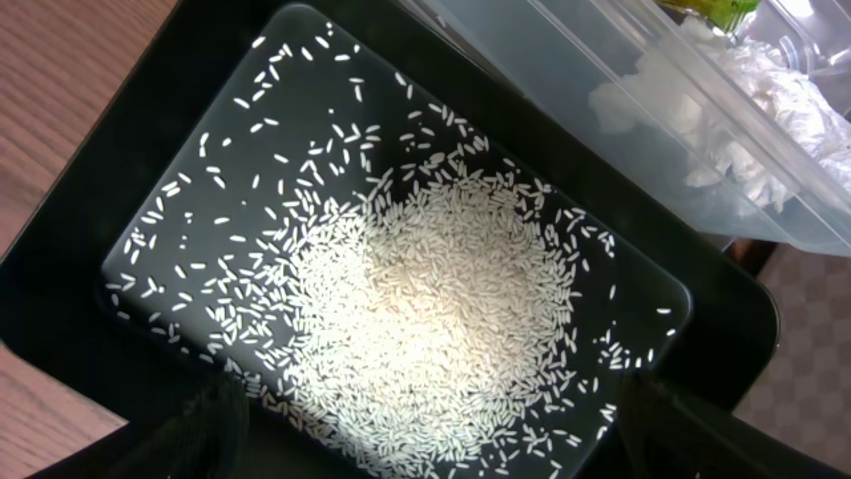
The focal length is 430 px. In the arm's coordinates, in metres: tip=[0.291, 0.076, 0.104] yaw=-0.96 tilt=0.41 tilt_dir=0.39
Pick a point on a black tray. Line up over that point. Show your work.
Black tray: at (128, 374)
Where the gripper would land: (404, 300)
Offset right in the picture ≈ -0.115 m
Offset up in the picture ≈ -0.028 m
Picture right, in the arm's axes = (cos(yaw), sin(yaw)) = (cos(-0.96), sin(-0.96)) = (0.574, -0.819)
Picture up, in the arm's axes = (-sin(yaw), cos(yaw)) = (0.819, 0.574)
Move = offset right * picture right + offset up * picture up = -0.115 * (0.574, -0.819) + (-0.028) * (0.819, 0.574) = (-0.089, 0.078) m
Goal = tip + move = (0.291, 0.076) + (-0.089, 0.078) = (0.202, 0.154) m
Length of the move = sqrt((-0.089)^2 + 0.078^2) = 0.118 m
Lined up before the move (within 0.02 m)? 0.118 >= 0.02, so no
